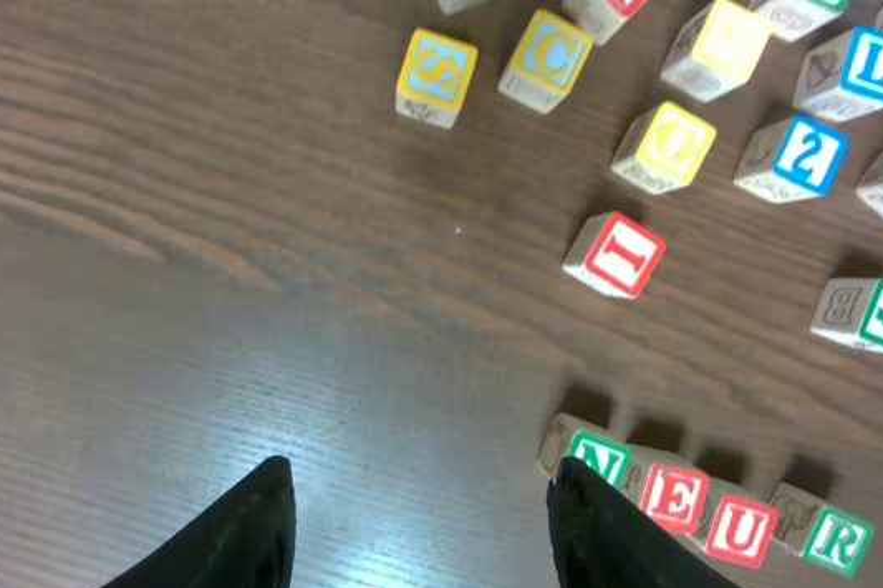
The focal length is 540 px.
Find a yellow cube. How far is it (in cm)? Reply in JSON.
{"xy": [670, 138], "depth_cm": 24.4}
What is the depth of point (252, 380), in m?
0.269
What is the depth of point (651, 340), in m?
0.280
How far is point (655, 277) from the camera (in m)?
0.278
